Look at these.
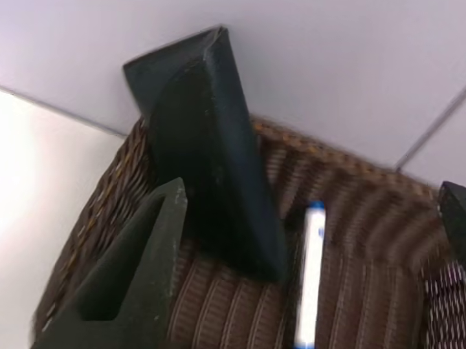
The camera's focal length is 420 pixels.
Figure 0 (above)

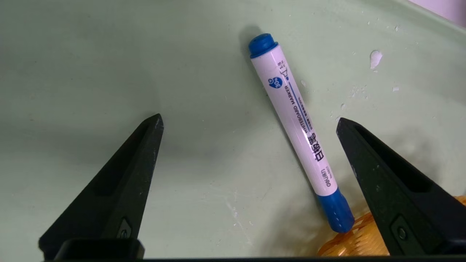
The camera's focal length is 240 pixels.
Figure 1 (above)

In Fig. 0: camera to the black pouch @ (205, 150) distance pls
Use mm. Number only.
255

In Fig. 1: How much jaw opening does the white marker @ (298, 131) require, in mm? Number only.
15

